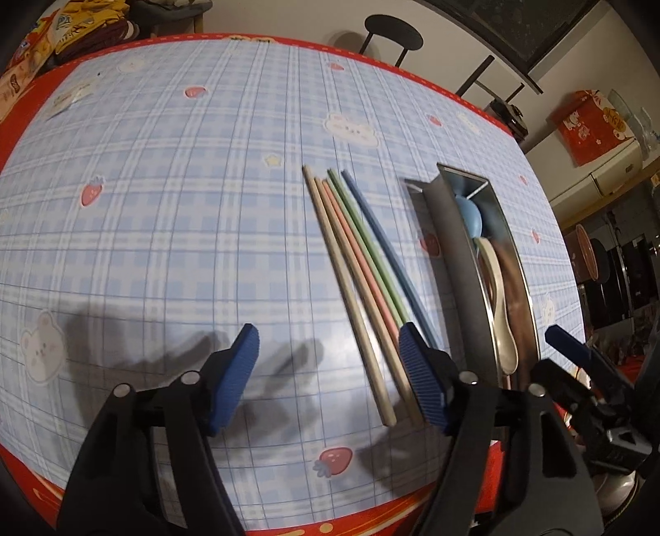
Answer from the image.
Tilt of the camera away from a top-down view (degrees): 27°
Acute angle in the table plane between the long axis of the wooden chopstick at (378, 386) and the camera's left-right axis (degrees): 71°
